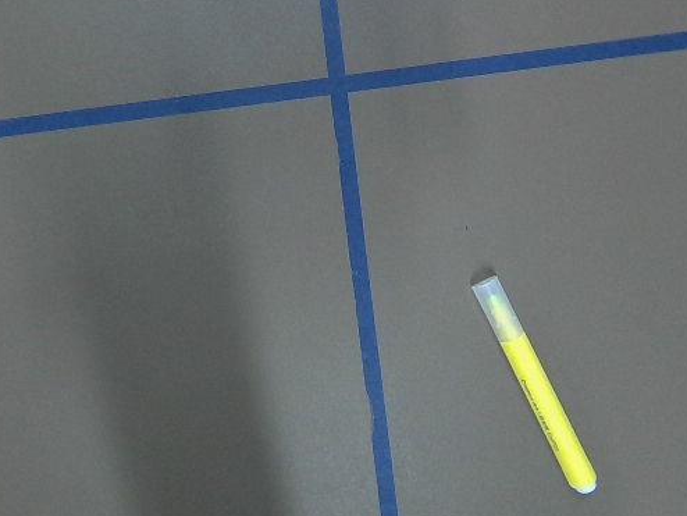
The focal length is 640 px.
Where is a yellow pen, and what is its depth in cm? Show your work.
Position in the image: (537, 387)
Edge pixels: (482, 276), (589, 493)
Span in the image = √((589 - 482)² + (493 - 276)²) = 242 px
Actual span ≈ 13.7 cm
Distance = focal length · actual span / span in the image = 640 · 13.7 / 242 = 36.2 cm
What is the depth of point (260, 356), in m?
0.378
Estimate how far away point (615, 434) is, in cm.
37.5
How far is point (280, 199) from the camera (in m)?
0.375
